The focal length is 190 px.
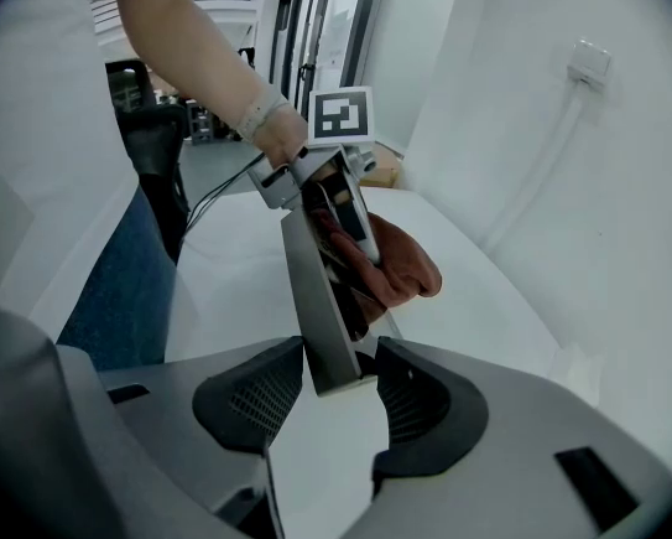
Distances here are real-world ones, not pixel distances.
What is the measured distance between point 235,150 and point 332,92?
290.3 cm

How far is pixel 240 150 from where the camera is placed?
85.84 inches

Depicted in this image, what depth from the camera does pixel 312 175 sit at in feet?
0.54

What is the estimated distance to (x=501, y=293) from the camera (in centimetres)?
30.8

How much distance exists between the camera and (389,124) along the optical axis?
84.6cm

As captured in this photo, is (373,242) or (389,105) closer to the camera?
(373,242)

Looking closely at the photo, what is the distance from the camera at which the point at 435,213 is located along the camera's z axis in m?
0.46

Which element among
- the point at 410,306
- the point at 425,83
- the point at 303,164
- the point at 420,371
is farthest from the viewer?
the point at 425,83

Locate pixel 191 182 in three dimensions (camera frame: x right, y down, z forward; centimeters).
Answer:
(-149.4, -84.8, 150.6)

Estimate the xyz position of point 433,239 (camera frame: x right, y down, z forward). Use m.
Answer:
(0.216, -0.062, 0.380)

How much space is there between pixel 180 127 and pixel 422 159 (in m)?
0.75

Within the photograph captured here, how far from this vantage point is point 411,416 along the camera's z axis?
0.236 ft

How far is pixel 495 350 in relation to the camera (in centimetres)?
22.3

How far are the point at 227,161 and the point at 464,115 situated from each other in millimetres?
2475

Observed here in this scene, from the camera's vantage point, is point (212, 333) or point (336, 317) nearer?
point (336, 317)

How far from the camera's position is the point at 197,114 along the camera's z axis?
1736mm

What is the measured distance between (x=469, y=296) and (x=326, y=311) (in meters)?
0.30

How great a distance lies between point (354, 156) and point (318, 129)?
0.04 m

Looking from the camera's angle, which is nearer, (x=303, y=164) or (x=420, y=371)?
(x=420, y=371)

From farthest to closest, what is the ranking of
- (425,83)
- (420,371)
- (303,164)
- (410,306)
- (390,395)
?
(425,83) > (410,306) > (303,164) > (390,395) > (420,371)

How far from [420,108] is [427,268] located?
36.51 inches

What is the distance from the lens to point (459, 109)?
32.8cm

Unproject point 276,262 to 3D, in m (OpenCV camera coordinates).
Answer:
(-0.087, -0.010, 0.267)
